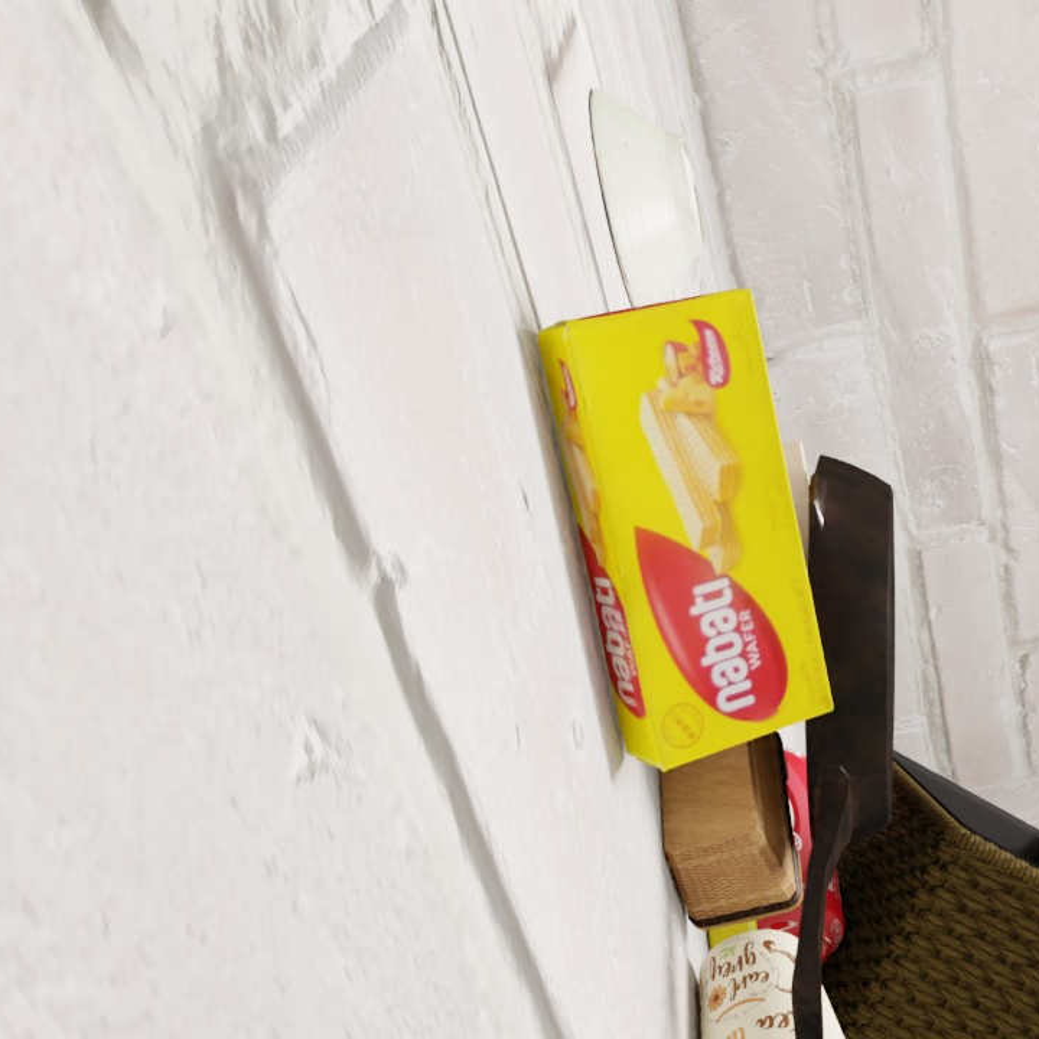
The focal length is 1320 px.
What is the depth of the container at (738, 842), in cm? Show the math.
Edges: (717, 753), (739, 921)
True size ~ 9.1 cm
Apparent size = sqrt((739 - 717)**2 + (921 - 753)**2) = 169 px
Distance from the camera = focal length * true size / apparent size = 1320 * 9.1 / 169 = 71.1 cm
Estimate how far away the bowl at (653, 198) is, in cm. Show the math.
Edges: (604, 91), (646, 305)
True size ~ 16.3 cm
Apparent size = sqrt((646 - 604)**2 + (305 - 91)**2) = 218 px
Distance from the camera = focal length * true size / apparent size = 1320 * 16.3 / 218 = 98.7 cm
